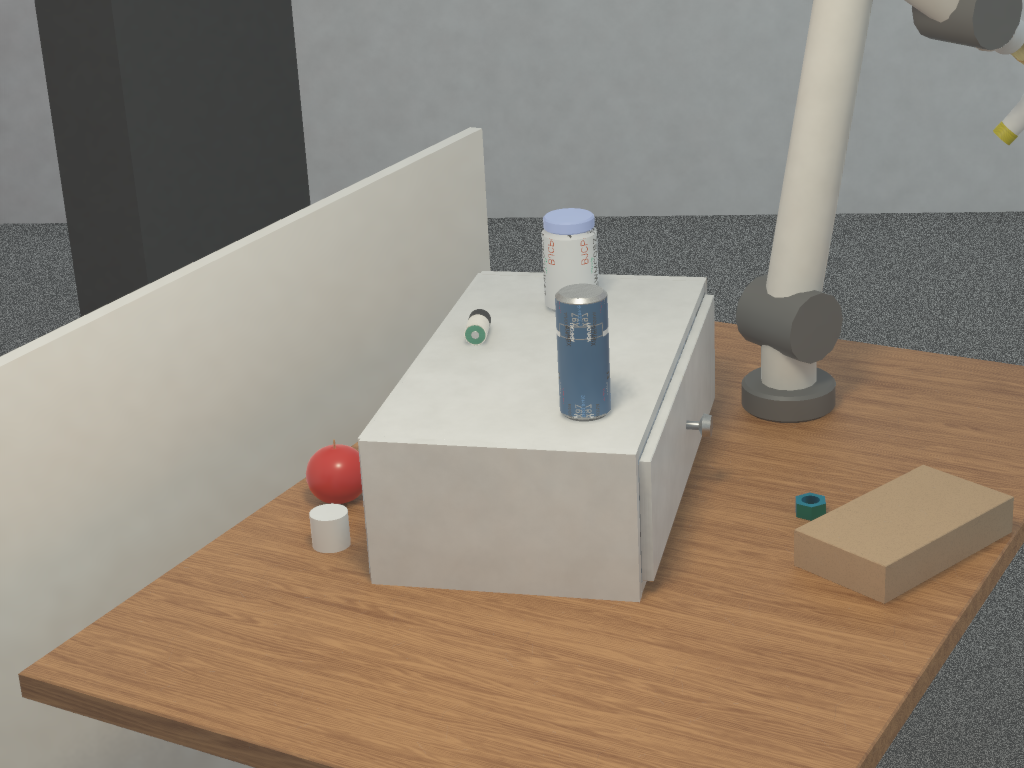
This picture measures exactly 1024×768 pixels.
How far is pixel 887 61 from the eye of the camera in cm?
494.8

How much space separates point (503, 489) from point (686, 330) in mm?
379

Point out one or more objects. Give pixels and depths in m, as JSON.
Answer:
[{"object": "nut", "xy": [810, 506], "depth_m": 2.072}, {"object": "box", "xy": [903, 533], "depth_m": 1.946}]

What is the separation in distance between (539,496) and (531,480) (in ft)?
0.06

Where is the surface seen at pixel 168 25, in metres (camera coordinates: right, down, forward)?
(-0.554, -0.578, 3.062)

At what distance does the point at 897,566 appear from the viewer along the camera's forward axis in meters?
1.90

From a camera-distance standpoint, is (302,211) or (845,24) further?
(302,211)

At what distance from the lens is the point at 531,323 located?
221.8 cm

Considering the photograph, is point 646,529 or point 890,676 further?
point 646,529

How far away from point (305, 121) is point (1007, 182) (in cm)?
189.5

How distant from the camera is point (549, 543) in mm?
1927

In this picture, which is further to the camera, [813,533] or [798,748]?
[813,533]

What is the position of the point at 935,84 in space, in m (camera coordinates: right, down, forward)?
(1.105, -0.781, 4.956)

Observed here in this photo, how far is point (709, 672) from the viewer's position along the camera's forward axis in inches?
70.80

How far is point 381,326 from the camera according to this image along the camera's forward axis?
8.497 ft

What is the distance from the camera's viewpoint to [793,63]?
4979mm

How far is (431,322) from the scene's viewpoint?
2.70m

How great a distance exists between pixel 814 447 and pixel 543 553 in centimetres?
46.7
